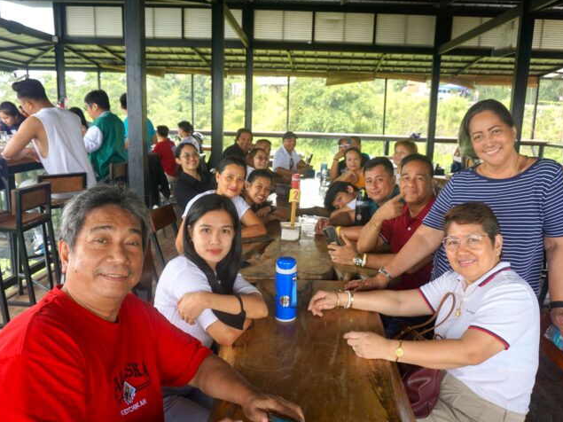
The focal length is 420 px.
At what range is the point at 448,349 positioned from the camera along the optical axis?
4.22 ft

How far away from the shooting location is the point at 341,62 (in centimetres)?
992

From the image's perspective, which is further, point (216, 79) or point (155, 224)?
point (216, 79)

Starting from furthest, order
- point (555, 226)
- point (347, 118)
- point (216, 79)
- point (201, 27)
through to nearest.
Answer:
point (347, 118), point (201, 27), point (216, 79), point (555, 226)

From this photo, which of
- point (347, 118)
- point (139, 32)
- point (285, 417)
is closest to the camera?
point (285, 417)

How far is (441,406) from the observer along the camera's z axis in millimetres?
1410

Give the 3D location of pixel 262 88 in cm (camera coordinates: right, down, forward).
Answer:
(-87, -576, 1978)

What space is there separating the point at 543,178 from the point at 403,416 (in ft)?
3.82

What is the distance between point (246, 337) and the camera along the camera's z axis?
1355 millimetres

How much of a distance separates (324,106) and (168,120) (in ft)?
25.2

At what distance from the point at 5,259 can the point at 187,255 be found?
3236 mm

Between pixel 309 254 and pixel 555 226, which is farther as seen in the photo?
pixel 309 254

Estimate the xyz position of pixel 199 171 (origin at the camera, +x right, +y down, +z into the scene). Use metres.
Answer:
(-0.86, -0.42, 4.45)

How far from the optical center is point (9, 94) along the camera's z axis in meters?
18.3

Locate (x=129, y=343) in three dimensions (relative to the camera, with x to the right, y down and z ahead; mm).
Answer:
(-375, 325, 1040)

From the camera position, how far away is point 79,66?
1119cm

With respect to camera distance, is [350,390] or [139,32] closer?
[350,390]

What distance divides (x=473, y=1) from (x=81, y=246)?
29.2 ft

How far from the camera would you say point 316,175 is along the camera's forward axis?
7.72 m

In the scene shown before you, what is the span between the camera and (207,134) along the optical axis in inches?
453

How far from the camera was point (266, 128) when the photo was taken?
2035 centimetres

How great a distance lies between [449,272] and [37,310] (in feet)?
4.61

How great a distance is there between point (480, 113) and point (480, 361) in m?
1.02
